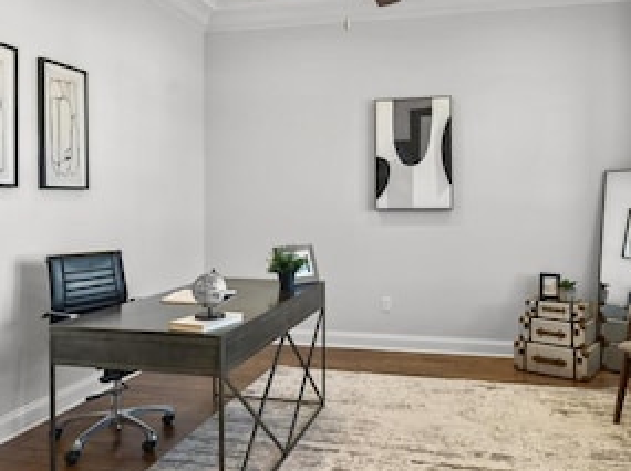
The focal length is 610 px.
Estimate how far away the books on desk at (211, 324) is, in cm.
223.0
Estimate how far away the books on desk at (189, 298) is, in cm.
296.7
